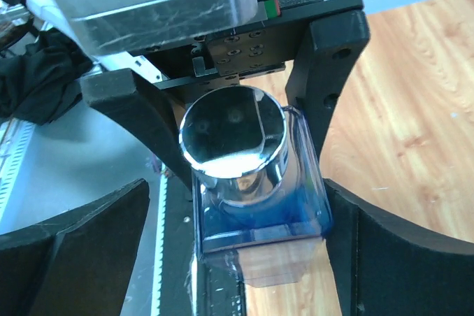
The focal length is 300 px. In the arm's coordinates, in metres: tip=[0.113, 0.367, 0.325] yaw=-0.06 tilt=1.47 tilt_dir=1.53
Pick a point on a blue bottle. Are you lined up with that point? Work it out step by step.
Blue bottle: pixel (263, 216)
Where the gripper would land if lowered vertically: (232, 186)
Offset right in the image ≈ 0.020 m
Offset up in the image ≈ -0.029 m
Image right, in the arm's axes = (cos(yaw), sin(yaw)) = (cos(-0.06), sin(-0.06)) = (0.998, -0.060)
Image up, in the arm's axes = (-sin(yaw), cos(yaw)) = (0.060, 0.998)
Move = offset right × image right + offset up × image up = 0.020 × (0.998, -0.060) + (-0.029) × (0.060, 0.998) = (0.018, -0.030) m
Target = tip + move = (0.113, 0.367) + (0.018, -0.030) = (0.131, 0.337) m
Distance to move = √(0.018² + (-0.030)²) = 0.035 m
Lined up (within 0.02 m)? 0.035 ≥ 0.02, so no
